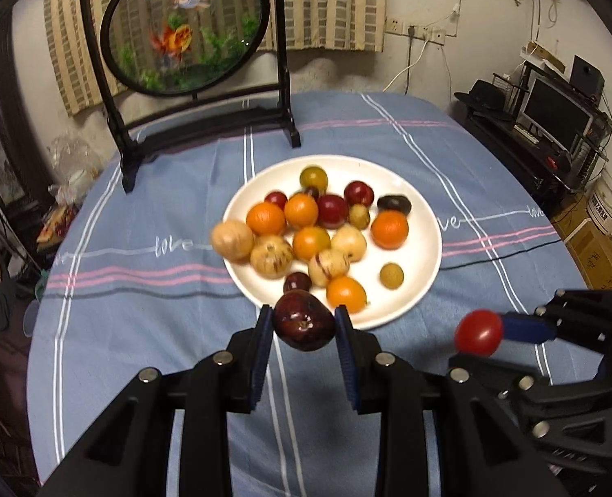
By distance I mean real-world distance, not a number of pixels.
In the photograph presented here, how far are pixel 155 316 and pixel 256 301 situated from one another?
0.414 feet

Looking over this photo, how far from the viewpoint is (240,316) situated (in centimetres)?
24.6

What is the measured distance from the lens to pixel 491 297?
244mm

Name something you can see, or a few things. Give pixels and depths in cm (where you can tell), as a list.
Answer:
- tomato (478, 332): 10.5 cm
- dark maroon fruit (303, 321): 10.5 cm
- monitor (556, 111)
- round blue striped tablecloth (148, 315): 23.5 cm
- white plate (423, 217): 29.1 cm
- black-framed oval ornament stand (189, 50): 29.3 cm

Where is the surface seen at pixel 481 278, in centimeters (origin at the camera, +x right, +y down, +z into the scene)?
(22.2, 3.8, 25.9)

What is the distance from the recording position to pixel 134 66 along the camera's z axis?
0.886 feet

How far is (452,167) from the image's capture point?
0.382 m

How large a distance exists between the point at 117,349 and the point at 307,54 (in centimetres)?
115.5

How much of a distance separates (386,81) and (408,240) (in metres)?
1.072

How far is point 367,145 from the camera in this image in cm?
42.3

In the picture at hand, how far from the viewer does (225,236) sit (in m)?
0.233

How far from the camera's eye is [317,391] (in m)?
0.201

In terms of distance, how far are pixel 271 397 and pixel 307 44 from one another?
109.1 centimetres

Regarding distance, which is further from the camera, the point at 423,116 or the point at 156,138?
the point at 423,116

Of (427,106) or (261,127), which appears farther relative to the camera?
(427,106)

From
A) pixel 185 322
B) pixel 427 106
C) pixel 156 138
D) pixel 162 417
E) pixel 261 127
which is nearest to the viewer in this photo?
pixel 162 417

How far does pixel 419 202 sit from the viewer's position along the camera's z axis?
11.81 inches

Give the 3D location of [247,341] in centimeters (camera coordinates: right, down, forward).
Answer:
(-2.3, 3.6, 9.2)
